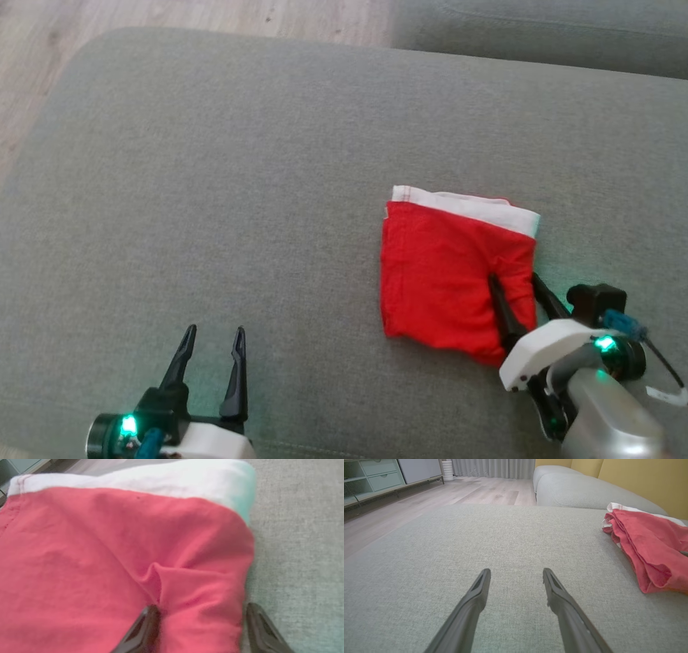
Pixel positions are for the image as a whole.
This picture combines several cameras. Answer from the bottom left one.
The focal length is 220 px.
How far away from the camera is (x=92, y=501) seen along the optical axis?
11.5 centimetres

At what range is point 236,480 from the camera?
0.335 ft

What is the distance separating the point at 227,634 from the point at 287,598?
34 mm

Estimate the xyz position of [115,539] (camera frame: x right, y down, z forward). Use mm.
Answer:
(-25, -7, 109)

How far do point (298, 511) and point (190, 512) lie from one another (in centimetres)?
7.1

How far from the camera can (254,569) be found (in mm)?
106

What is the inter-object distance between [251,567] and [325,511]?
0.05 metres

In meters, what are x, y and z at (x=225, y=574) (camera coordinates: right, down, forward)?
(0.022, 0.007, 0.088)

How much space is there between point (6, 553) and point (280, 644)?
142mm

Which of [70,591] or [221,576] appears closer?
[221,576]

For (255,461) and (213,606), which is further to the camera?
(255,461)

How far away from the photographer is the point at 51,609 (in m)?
0.11

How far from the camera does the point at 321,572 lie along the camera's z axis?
3.59 inches

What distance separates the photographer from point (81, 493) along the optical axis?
12.2cm

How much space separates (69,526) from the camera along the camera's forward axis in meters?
0.13

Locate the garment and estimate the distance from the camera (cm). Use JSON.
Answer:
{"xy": [91, 566], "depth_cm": 11.7}

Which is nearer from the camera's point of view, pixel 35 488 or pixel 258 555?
pixel 258 555

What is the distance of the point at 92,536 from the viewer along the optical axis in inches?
4.73
